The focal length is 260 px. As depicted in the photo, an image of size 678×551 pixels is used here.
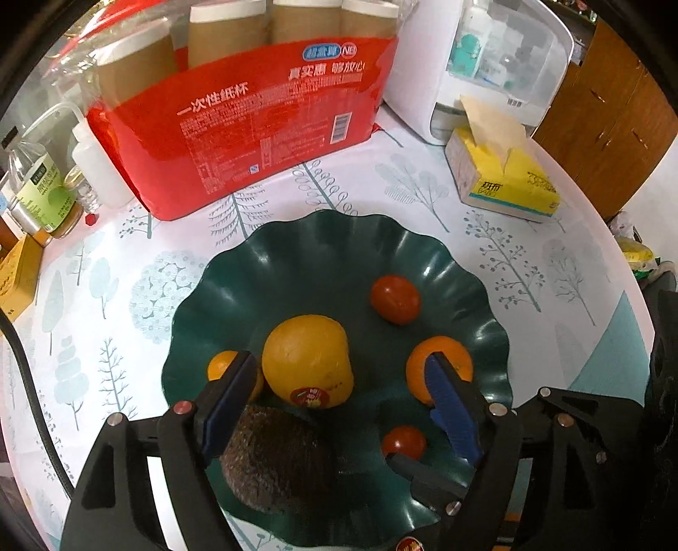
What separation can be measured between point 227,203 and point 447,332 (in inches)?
9.05

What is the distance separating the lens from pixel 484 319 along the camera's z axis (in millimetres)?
173

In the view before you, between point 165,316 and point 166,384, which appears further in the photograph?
point 165,316

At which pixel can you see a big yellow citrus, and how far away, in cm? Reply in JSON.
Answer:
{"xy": [307, 360], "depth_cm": 12.3}

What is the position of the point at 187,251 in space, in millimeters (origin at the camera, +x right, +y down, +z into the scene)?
(-136, -33, 208)

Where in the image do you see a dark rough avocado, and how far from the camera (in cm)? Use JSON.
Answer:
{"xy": [276, 457], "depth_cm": 9.7}

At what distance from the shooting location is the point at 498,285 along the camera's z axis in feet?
0.69

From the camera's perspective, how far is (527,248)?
23.6 cm

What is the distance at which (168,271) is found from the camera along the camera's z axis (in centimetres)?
19.8

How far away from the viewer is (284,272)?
19.2cm

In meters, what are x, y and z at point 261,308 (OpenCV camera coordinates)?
(-0.054, 0.015, 0.182)

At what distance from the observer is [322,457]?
10.8cm

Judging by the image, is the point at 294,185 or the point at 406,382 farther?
the point at 294,185

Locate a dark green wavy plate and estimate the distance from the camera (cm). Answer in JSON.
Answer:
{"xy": [296, 263], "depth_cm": 19.5}

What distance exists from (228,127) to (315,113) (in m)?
0.08

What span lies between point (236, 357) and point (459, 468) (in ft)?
0.52

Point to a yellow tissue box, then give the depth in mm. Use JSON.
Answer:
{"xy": [504, 169], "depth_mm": 209}

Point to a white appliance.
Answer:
(479,63)

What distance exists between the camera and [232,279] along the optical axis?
0.584 feet

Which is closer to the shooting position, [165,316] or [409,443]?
[409,443]

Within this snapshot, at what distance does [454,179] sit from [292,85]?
8.13 inches

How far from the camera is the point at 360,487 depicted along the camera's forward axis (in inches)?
5.25
